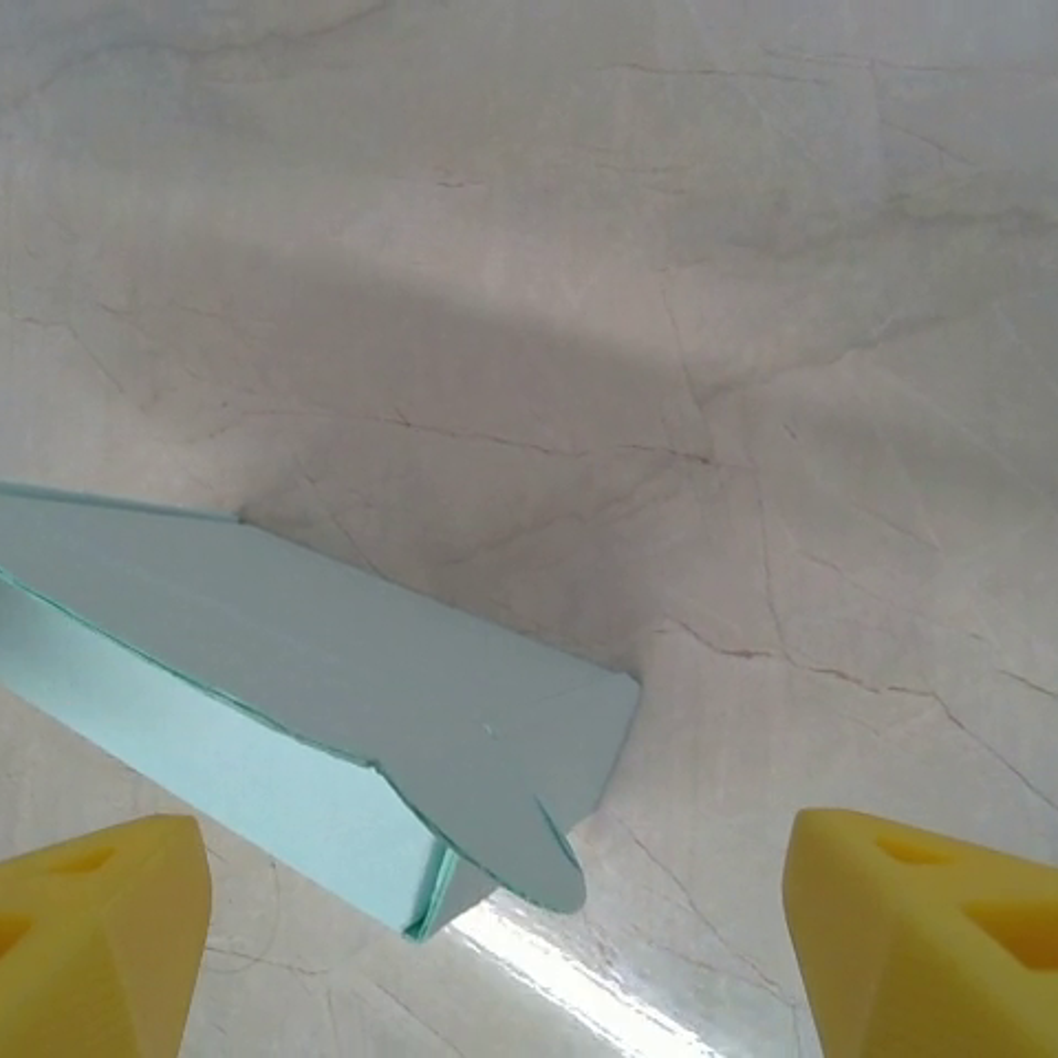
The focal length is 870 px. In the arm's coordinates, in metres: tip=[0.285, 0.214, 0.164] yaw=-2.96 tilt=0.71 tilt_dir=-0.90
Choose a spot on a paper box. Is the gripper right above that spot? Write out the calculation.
Paper box: at (408, 750)
Going straight down, the gripper lands at: (702, 741)
Offset right in the picture: about -0.026 m
Offset up in the picture: about 0.008 m
Picture right, in the arm's axes = (cos(yaw), sin(yaw)) = (cos(-2.96), sin(-2.96)) = (-0.984, -0.181)
Picture up, in the arm's axes = (-sin(yaw), cos(yaw)) = (0.181, -0.984)
Move = offset right * picture right + offset up * picture up = -0.026 * (-0.984, -0.181) + 0.008 * (0.181, -0.984) = (0.027, -0.003) m
New position = tip + move = (0.285, 0.214) + (0.027, -0.003) = (0.312, 0.211) m
Distance to move = sqrt(0.027^2 + (-0.003)^2) = 0.027 m
Lined up (within 0.02 m)? 0.027 >= 0.02, so no
